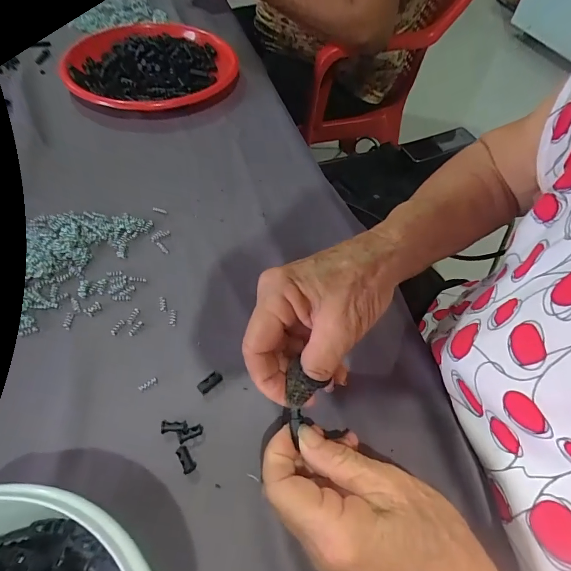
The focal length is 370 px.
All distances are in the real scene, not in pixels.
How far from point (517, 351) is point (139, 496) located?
0.784 ft

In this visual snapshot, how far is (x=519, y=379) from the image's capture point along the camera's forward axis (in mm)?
196

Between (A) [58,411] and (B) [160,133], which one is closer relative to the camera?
(A) [58,411]

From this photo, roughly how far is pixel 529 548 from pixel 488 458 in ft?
0.149

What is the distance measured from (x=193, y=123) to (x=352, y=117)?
17.96 inches

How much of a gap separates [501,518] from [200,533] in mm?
176

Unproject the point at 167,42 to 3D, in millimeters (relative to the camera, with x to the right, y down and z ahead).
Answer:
(-160, -328, 502)

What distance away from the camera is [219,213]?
381 mm

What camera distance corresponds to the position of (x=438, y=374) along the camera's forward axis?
28.2 cm

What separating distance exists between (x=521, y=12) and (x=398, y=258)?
80.11 inches

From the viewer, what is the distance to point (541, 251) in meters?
0.223

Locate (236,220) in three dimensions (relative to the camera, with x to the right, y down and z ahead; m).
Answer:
(-0.049, -0.065, 0.374)

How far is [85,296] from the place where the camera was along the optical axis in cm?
31.2

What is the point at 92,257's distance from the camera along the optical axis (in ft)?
1.093

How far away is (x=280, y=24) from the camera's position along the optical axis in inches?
26.80

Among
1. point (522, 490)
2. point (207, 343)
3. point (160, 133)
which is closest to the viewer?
point (522, 490)

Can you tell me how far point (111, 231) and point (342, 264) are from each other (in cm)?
24.1

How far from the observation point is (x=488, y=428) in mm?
227

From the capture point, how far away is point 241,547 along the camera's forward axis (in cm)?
22.1

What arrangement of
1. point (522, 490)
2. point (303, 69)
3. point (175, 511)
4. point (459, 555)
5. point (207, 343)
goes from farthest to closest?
point (303, 69) > point (207, 343) > point (175, 511) > point (522, 490) > point (459, 555)

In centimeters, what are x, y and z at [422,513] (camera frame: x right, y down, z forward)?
(6.7, 11.2, 18.4)

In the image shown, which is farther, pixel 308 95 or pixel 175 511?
pixel 308 95

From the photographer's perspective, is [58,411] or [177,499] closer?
[177,499]
